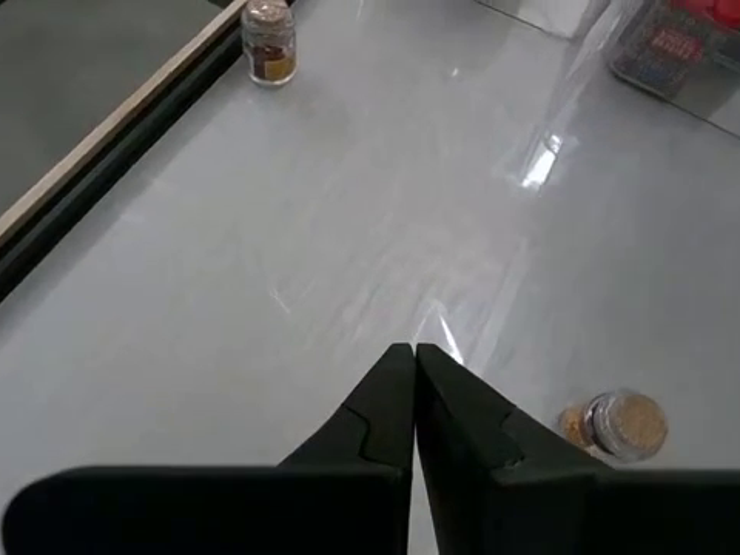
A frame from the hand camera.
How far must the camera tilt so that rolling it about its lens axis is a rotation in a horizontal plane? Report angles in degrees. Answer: ~25°
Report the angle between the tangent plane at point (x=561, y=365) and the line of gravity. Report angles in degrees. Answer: ~90°
